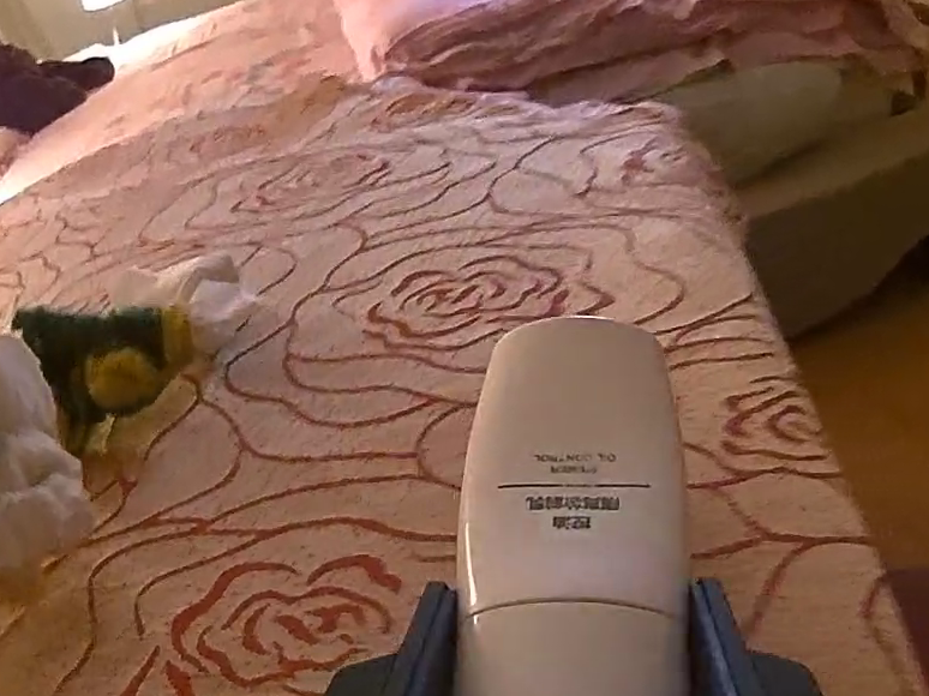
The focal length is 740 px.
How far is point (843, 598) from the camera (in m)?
0.156
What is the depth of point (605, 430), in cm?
13.4
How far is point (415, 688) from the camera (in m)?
0.092
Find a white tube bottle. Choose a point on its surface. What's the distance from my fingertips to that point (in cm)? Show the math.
Where the fingertips would meet: pixel (579, 629), depth ≈ 12.9 cm
White tube bottle: pixel (569, 525), depth ≈ 11.9 cm
Forward = object depth - fingertip depth = 11.9 - 12.9 = -1.0 cm
Right of the fingertips ≈ -0.2 cm
Down from the fingertips ≈ -2.0 cm
Straight-line distance = √(forward² + right² + down²) = √((-1.0)² + (-0.2)² + (-2.0)²) = 2.2 cm
